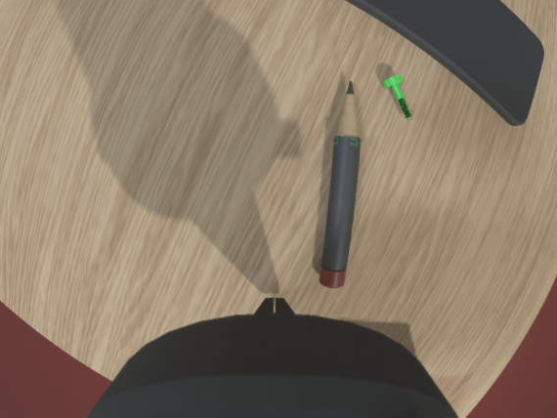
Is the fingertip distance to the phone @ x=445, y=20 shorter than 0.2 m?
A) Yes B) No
A)

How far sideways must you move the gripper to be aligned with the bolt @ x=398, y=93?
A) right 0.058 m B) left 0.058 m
A)

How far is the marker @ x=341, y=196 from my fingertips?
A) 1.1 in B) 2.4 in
B)

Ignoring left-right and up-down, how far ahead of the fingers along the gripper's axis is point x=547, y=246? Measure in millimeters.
5 mm.

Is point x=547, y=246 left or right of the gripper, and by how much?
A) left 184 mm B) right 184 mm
B)

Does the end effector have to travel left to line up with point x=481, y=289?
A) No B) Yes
A)

